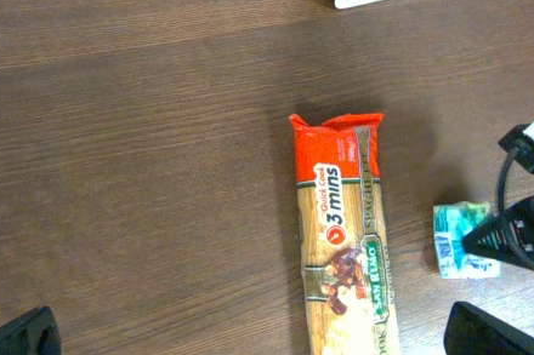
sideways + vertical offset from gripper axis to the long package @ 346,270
right: 8.2 cm, down: 14.9 cm
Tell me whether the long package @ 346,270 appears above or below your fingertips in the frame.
above
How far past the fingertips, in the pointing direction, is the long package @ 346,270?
21.3 cm
